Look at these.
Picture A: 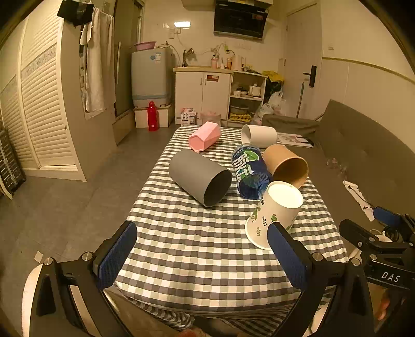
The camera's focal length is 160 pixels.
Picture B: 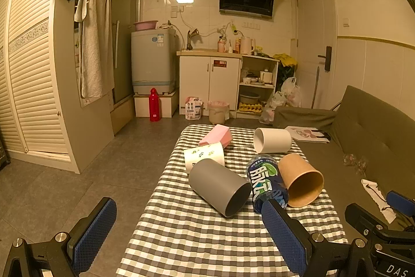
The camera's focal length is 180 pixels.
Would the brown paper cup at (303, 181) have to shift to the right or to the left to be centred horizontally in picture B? left
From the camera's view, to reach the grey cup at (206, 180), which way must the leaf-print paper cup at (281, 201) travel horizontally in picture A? left
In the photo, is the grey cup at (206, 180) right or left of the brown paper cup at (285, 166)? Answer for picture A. left
